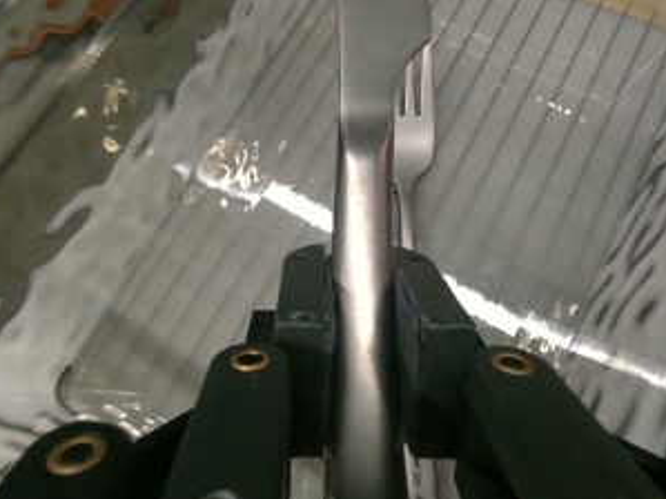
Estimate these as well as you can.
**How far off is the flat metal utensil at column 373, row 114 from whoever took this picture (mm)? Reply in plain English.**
From the lens, the flat metal utensil at column 373, row 114 is about 99 mm away.

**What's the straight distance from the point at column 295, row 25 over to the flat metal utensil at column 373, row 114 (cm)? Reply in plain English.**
The direct distance between the point at column 295, row 25 and the flat metal utensil at column 373, row 114 works out to 13.0 cm.

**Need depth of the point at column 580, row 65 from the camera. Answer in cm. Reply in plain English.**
The point at column 580, row 65 sits 19.5 cm from the camera.

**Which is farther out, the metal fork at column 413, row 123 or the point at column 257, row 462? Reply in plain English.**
Between the metal fork at column 413, row 123 and the point at column 257, row 462, the object deeper in the scene is the metal fork at column 413, row 123.

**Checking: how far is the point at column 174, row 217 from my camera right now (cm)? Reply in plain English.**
Relative to the camera, the point at column 174, row 217 sits at a depth of 18.4 cm.

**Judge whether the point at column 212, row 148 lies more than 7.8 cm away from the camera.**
yes

